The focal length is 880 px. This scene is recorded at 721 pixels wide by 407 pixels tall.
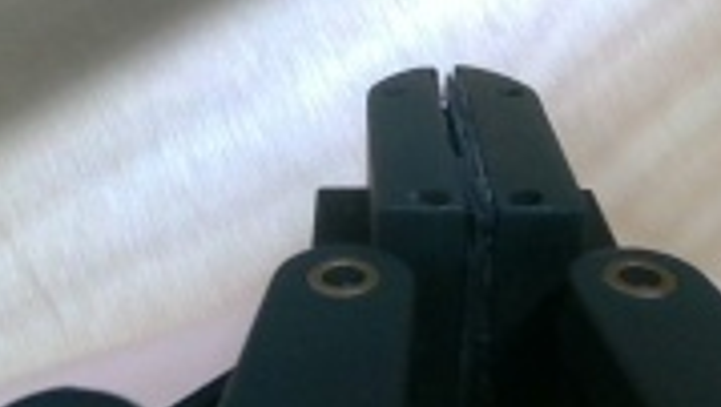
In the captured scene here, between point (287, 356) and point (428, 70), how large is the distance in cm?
6.8

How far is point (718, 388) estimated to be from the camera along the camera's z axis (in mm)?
63

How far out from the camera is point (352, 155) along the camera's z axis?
12.9cm

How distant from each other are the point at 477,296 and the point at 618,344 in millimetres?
18

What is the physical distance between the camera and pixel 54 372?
0.401ft

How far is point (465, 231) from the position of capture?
0.268ft

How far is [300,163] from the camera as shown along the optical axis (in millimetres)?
128

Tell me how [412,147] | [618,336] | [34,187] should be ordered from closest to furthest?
[618,336]
[412,147]
[34,187]

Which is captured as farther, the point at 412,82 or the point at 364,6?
the point at 364,6

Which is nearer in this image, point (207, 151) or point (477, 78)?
point (477, 78)

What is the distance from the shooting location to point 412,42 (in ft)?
0.431

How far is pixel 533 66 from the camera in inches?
5.19

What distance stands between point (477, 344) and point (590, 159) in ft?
0.183

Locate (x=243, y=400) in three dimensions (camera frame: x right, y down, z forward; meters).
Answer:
(-0.008, 0.014, 0.063)

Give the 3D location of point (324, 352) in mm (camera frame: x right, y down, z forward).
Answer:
(-3, 11, 68)

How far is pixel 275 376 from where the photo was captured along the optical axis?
0.066 meters

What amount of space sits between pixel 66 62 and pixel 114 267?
0.031 metres

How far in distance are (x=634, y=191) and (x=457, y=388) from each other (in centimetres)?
6.0

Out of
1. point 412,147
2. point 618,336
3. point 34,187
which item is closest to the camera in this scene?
point 618,336

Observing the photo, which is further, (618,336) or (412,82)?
(412,82)

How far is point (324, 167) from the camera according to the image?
0.422ft

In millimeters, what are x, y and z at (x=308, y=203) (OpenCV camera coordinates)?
(-8, 0, 129)

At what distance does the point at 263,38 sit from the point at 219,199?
0.025 m
